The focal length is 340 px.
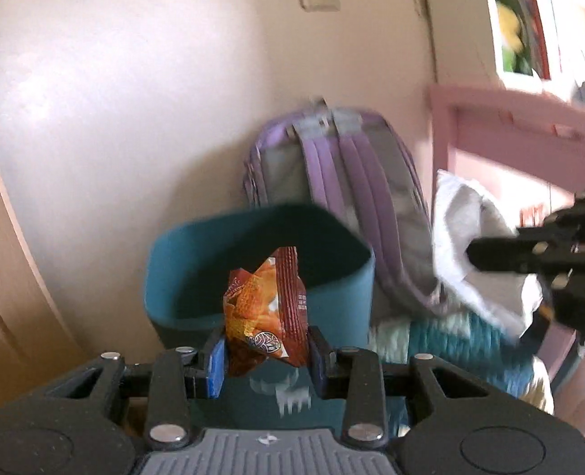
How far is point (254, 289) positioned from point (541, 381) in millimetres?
573

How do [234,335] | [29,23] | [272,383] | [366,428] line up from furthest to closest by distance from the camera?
[29,23] > [272,383] > [234,335] > [366,428]

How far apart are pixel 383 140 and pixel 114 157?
19.96 inches

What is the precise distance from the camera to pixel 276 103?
2.047 ft

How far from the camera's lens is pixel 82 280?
2.054 ft

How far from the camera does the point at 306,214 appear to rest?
43.7 centimetres

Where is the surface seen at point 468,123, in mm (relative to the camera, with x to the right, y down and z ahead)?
(381, -246, 631)

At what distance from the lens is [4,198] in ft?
1.40

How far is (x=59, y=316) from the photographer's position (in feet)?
1.79

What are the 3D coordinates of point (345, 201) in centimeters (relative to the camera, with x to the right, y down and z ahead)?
(9.1, -6.2, 57.7)

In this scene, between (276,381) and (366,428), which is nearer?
(366,428)

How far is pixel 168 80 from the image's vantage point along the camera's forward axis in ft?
1.80

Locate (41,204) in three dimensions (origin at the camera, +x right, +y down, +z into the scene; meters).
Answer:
(-0.499, -0.074, 0.543)

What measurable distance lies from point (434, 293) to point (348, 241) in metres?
0.34

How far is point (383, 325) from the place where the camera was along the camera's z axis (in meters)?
0.58

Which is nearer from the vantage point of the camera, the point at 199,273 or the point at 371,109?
the point at 199,273

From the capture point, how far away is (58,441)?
43 mm

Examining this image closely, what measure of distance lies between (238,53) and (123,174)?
318 millimetres

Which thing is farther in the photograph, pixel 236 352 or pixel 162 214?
pixel 162 214

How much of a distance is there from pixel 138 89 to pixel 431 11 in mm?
655

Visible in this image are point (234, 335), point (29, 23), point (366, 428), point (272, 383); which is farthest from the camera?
point (29, 23)

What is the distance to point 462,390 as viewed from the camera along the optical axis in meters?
0.08

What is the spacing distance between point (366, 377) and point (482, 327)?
57.9 cm
